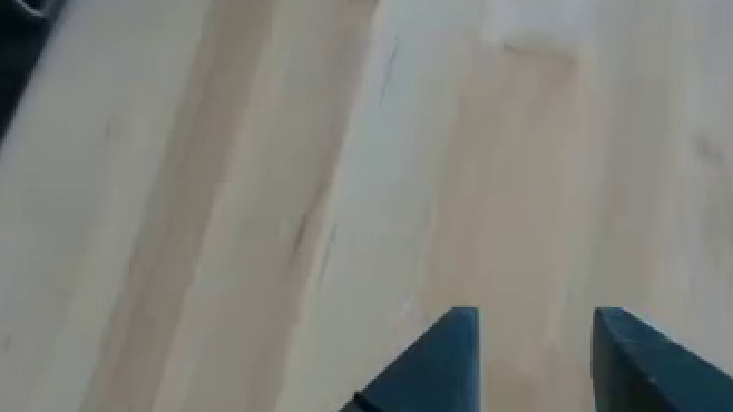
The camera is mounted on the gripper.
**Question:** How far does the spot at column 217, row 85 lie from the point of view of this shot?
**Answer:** 31.8 cm

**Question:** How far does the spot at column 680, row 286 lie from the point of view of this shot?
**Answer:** 25.1 cm

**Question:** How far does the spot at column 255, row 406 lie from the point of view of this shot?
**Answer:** 26.3 cm

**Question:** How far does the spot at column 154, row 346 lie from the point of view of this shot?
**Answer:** 27.8 cm

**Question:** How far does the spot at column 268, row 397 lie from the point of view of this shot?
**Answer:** 26.3 cm

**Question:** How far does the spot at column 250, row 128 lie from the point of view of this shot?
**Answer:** 30.7 cm

